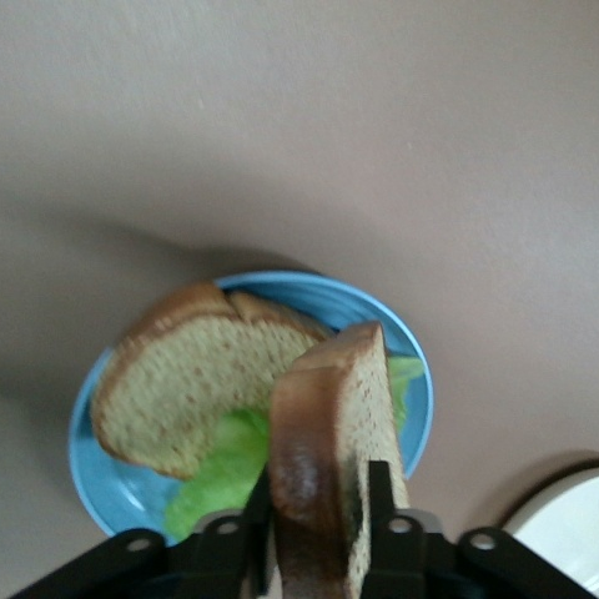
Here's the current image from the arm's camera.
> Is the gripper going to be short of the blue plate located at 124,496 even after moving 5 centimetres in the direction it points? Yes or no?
Yes
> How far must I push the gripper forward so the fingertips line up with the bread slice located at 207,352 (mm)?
59
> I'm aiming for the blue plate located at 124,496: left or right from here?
left
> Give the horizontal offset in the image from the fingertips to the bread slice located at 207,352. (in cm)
left 5.8
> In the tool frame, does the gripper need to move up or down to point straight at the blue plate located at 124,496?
down
